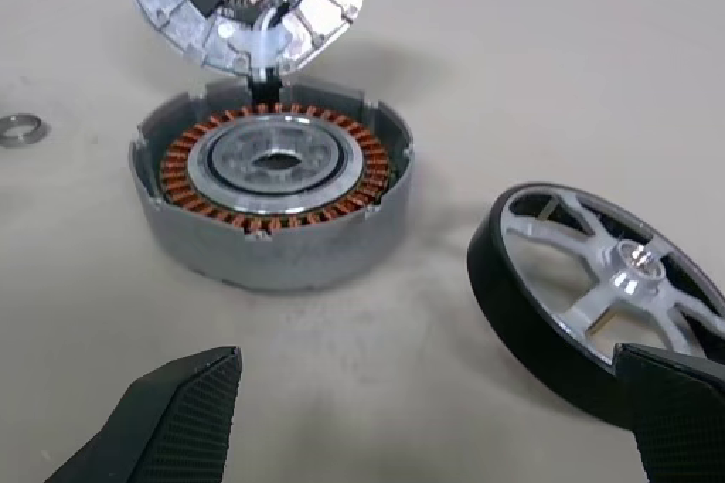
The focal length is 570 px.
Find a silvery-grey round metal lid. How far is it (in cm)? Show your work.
Pixel: (242, 19)
Edges: (149, 19), (354, 19)
Apparent size = 354 − 149 = 205 px
True size ≈ 7.3 cm
Distance = focal length × true size ÷ apparent size = 570 × 7.3 ÷ 205 = 20.3 cm
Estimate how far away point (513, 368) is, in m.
0.161
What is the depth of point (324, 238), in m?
0.161
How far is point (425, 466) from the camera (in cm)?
14.0
